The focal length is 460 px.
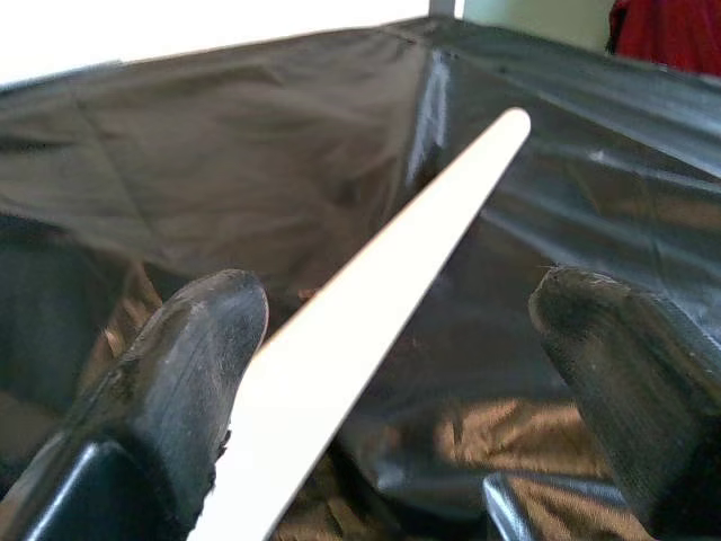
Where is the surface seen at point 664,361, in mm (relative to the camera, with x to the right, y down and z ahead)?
(42, 13, 64)

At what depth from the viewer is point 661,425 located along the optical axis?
65mm

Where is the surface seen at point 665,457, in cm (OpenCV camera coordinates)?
(4.2, 2.6, 6.5)

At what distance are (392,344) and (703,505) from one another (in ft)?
0.38

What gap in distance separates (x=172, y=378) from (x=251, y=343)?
0.109ft

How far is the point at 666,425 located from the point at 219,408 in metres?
0.07

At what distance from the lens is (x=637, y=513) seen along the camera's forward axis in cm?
7.0

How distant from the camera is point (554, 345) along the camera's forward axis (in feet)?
0.31

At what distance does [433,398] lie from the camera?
0.15m

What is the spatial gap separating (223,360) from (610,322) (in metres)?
0.07

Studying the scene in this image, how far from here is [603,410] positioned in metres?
0.08

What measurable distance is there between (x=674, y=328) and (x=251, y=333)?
0.07 metres

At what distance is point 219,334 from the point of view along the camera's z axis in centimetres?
7.6

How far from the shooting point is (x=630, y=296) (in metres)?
0.07

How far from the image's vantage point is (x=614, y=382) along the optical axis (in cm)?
7.5

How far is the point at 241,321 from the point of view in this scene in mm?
87

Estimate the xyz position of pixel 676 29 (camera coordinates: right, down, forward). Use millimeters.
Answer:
(589, -458, 868)

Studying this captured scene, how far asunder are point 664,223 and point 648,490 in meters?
0.21
